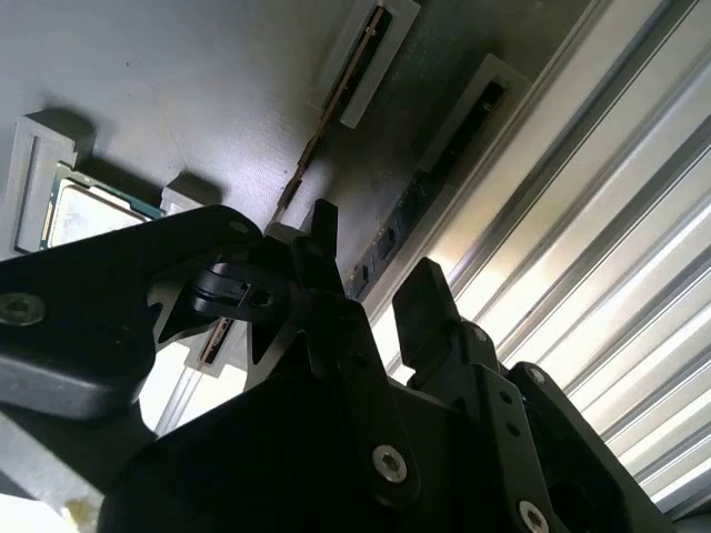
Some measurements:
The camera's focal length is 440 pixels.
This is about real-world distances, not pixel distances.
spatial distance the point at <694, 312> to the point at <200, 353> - 0.21m
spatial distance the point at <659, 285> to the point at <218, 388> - 0.20m
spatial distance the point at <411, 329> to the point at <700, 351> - 0.15m
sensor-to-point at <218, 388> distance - 0.21m
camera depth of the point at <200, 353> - 0.17m
